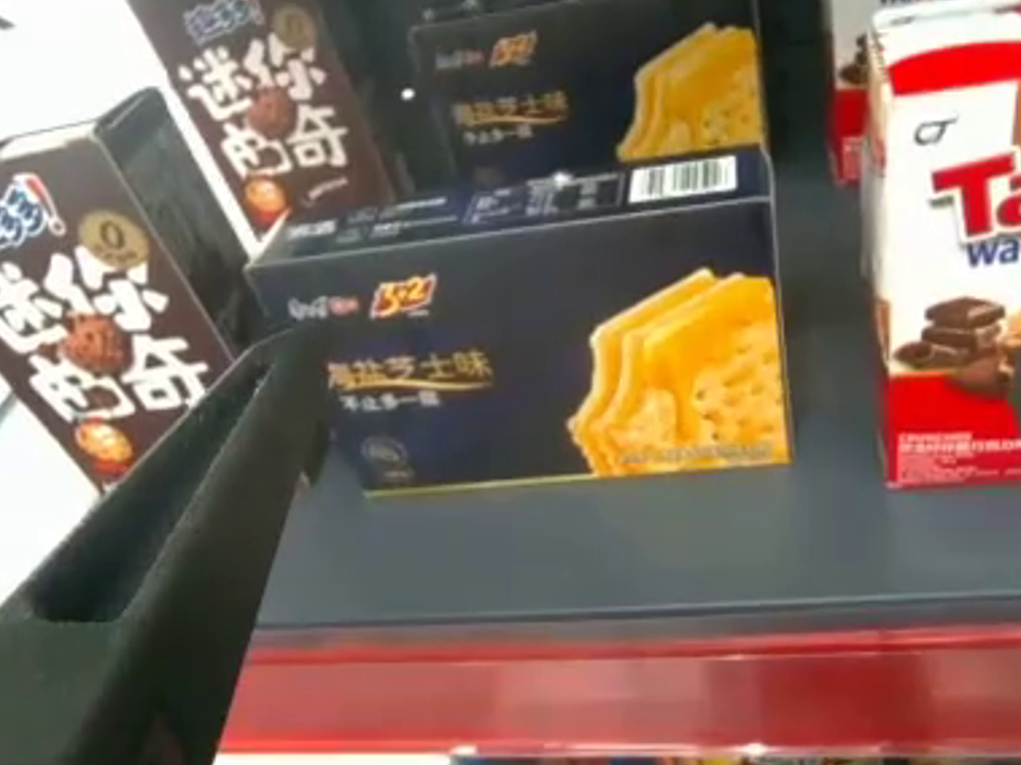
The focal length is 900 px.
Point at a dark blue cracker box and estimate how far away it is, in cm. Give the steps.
Location: (602, 79)
Edges: (429, 100), (759, 50)
Apparent size = √((759 − 429)² + (100 − 50)²) = 334 px
Actual size ≈ 15.6 cm
Distance from the camera = focal length × actual size / apparent size = 900 × 15.6 / 334 = 42.0 cm
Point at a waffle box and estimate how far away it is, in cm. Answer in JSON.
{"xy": [548, 311], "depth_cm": 27.2}
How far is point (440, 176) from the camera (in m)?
0.48
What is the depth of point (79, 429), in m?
0.33
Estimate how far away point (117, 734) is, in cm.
7.1
